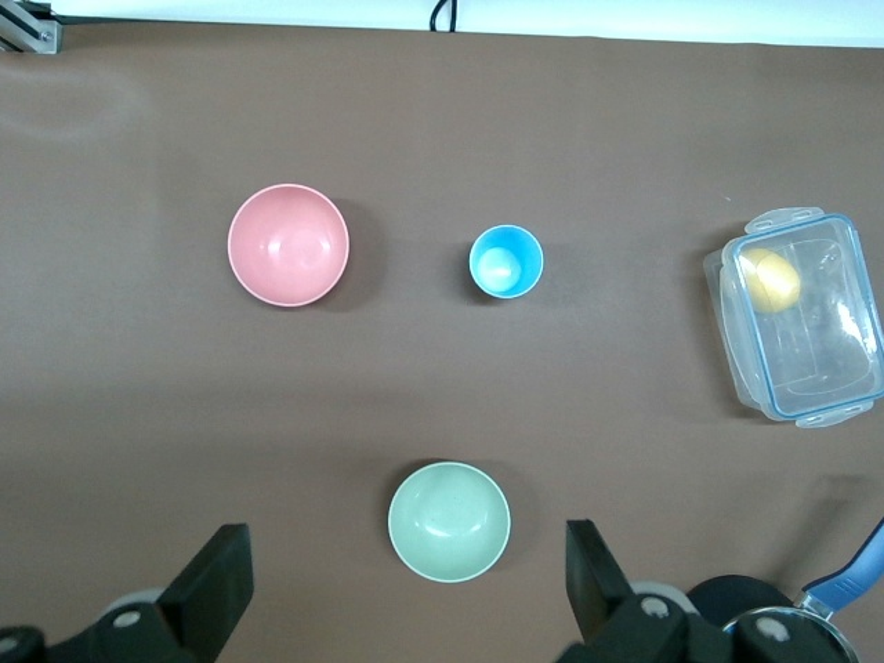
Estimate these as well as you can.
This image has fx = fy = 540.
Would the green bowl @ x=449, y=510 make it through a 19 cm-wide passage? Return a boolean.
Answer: true
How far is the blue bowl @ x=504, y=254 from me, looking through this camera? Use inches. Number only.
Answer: 24.5
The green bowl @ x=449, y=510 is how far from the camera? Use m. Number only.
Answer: 0.629
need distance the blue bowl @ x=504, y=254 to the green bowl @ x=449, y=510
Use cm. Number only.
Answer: 30.7
